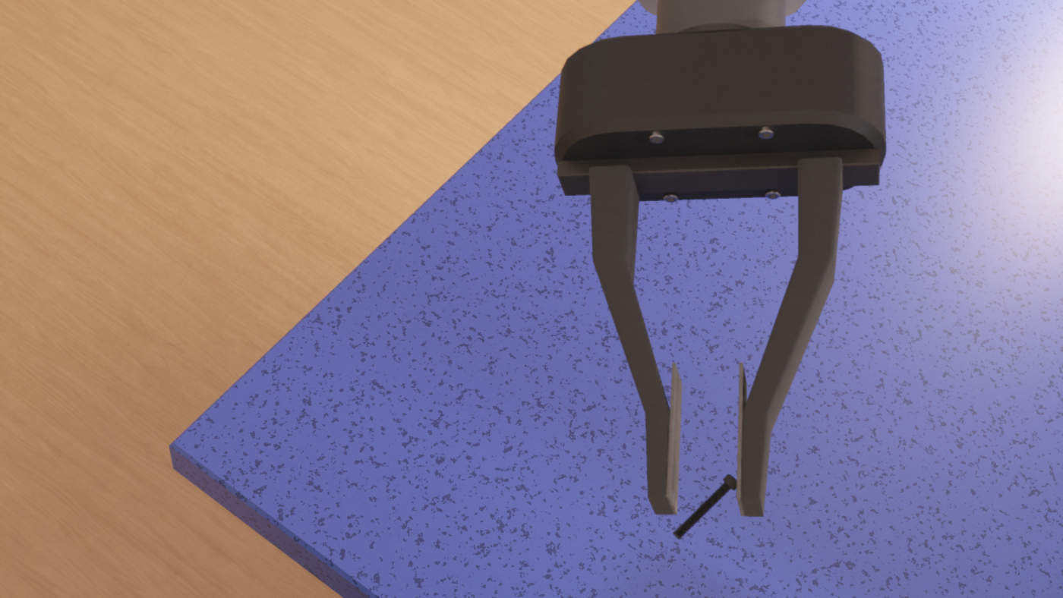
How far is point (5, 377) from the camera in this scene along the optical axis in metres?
1.629

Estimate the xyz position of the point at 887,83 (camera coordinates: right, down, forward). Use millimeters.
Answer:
(242, -147, 924)

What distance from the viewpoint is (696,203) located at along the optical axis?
33.10 inches

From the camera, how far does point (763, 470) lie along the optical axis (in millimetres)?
386

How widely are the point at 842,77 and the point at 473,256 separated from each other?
40.2cm

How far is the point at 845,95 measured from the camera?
1.363 ft

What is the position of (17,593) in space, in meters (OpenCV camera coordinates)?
(-0.561, 0.321, 1.481)

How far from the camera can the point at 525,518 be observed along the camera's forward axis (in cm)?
70.3

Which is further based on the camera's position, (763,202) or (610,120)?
(763,202)

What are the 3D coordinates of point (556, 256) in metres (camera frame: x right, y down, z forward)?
(0.015, -0.025, 0.804)

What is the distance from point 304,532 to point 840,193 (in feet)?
1.199

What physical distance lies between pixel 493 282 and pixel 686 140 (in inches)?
14.47

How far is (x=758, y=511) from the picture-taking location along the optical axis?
39.1 centimetres

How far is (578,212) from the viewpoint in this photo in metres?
0.825

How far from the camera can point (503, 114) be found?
197.5 cm

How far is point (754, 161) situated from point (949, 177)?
0.495 meters

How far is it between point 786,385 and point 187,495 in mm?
1276

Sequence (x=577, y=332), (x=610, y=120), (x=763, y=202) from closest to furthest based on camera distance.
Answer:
(x=610, y=120), (x=577, y=332), (x=763, y=202)

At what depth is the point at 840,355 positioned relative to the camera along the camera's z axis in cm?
78.8

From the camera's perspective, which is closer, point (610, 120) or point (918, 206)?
point (610, 120)

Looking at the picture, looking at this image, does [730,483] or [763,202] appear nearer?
[730,483]

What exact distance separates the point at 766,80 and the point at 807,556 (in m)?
0.362

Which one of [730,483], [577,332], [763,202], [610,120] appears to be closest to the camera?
[730,483]
